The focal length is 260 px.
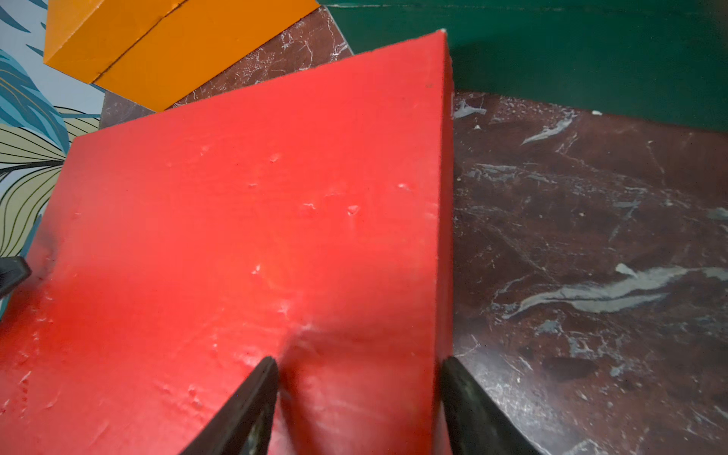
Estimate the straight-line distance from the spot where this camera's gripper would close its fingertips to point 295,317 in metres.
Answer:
0.03

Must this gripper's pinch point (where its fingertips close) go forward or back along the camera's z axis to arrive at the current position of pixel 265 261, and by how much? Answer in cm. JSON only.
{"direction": "forward", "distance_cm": 1.8}

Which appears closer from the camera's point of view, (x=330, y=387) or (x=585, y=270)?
(x=330, y=387)

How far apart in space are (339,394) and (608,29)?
19.5cm

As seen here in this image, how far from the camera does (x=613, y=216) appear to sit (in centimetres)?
16.9

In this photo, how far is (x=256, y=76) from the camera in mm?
324

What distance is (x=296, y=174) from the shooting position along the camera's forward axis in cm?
11.8

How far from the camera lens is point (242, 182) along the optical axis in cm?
13.1

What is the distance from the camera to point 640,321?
0.518 feet

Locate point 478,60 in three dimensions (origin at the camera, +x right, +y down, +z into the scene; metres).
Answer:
(0.084, -0.106, 0.178)

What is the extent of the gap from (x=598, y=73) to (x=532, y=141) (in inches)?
1.97

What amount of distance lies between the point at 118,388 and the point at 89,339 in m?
0.04

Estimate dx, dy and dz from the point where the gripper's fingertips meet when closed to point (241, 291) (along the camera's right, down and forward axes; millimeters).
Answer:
(-53, -23, 20)

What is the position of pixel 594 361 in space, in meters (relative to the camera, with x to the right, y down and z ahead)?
(0.153, 0.083, 0.164)

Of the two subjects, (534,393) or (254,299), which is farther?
(534,393)

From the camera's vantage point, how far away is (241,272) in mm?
117

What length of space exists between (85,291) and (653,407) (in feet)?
1.19

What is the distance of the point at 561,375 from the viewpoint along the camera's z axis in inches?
6.70

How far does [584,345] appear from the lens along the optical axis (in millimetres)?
167

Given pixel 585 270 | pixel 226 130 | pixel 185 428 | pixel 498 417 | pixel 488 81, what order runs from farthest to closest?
pixel 488 81 → pixel 585 270 → pixel 226 130 → pixel 185 428 → pixel 498 417

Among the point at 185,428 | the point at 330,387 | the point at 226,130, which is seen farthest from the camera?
the point at 226,130

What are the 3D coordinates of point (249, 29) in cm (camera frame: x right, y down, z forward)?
(-12.9, -21.5, 30.3)

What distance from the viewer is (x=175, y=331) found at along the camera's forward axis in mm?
126

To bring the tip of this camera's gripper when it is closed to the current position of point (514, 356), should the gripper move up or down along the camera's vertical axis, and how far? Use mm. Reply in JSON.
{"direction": "down", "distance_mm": 38}

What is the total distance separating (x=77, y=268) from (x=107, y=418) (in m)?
0.11

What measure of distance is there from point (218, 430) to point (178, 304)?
0.288ft

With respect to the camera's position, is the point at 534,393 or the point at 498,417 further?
the point at 534,393
